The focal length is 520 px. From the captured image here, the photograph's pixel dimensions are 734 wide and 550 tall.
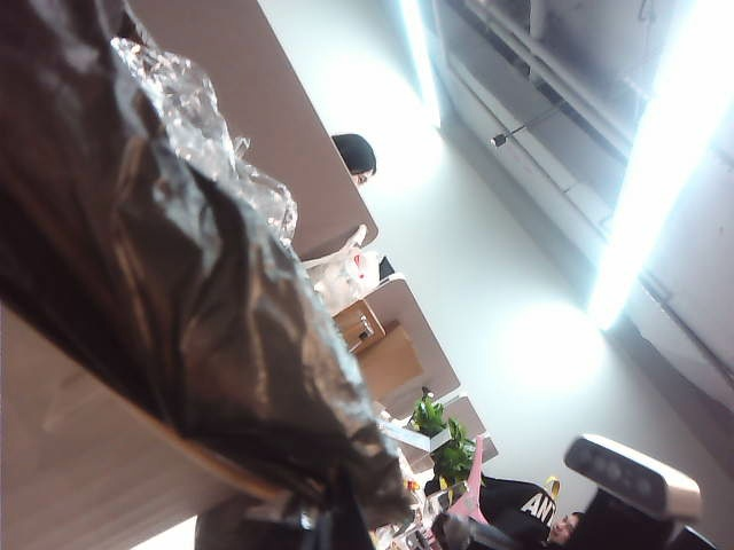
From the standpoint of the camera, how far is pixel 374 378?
4.541ft

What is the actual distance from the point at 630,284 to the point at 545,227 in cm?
133.9

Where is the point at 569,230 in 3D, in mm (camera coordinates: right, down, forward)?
(1884, -448, 5109)

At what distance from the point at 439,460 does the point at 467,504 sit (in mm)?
157

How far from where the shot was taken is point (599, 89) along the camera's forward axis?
4.193m

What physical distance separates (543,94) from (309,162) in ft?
16.181

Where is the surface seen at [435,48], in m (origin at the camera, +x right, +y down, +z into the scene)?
(0.644, -2.518, 5.770)

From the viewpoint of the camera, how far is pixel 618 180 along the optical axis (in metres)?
4.530

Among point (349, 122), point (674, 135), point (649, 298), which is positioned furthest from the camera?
point (349, 122)

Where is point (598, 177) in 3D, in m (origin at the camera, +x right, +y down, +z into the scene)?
(1.938, -0.874, 4.584)

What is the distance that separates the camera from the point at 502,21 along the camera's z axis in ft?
16.211

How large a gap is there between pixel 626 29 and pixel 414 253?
2.692m

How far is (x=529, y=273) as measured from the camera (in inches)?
204.43

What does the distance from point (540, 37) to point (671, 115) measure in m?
2.516

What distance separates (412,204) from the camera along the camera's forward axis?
5756 mm

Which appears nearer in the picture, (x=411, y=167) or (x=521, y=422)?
(x=521, y=422)

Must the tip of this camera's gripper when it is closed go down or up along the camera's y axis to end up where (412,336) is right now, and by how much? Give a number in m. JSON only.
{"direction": "down", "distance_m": 0.139}

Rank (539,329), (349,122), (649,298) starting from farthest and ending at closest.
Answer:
(349,122), (539,329), (649,298)

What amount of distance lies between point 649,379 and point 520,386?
110.9 centimetres

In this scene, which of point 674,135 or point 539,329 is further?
point 539,329

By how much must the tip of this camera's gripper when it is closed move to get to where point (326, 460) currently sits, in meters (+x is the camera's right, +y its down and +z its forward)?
(-0.002, 0.003, 0.020)

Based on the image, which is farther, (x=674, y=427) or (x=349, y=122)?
(x=349, y=122)

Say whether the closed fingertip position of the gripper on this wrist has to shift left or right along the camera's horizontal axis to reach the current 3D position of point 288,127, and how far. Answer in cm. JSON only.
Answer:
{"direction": "left", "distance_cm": 11.5}

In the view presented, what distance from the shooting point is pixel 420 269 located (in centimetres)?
536.2

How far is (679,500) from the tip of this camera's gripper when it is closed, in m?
0.266

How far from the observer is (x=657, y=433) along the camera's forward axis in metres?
4.394

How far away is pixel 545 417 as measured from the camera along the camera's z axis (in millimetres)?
4548
